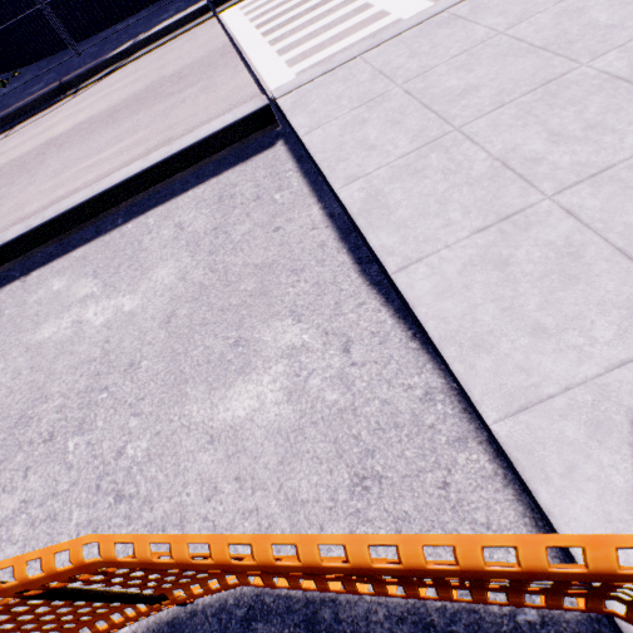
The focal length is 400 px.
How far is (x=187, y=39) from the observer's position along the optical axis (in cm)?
989

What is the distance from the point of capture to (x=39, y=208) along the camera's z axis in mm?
6708

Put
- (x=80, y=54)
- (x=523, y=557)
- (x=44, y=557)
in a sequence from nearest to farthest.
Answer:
1. (x=523, y=557)
2. (x=44, y=557)
3. (x=80, y=54)

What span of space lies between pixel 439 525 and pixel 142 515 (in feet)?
6.21

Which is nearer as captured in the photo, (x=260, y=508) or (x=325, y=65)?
(x=260, y=508)

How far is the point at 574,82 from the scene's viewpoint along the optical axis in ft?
11.4

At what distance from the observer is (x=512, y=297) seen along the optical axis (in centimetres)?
251

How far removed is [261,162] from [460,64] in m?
2.69

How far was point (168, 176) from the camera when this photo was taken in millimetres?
5675

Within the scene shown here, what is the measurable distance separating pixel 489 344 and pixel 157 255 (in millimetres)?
4121

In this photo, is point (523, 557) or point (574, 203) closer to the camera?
point (523, 557)

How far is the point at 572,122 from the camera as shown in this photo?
3213 mm

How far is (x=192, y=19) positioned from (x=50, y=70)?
6.14 m

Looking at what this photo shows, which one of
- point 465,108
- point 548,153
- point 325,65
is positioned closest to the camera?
point 548,153

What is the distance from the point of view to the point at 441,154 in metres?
3.53

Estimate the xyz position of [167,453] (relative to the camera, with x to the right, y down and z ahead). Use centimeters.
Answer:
(-107, 98, 291)

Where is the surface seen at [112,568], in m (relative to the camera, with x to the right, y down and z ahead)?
(-0.70, 0.86, 1.40)

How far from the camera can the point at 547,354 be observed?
2.25 m

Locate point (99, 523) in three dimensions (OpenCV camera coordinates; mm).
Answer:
(-1475, 1401, 2764)

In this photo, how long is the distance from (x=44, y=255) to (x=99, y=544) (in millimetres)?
6186

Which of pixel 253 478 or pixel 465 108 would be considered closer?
pixel 253 478

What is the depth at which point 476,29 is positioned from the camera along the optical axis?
4.61 metres

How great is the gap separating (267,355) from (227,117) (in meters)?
3.99
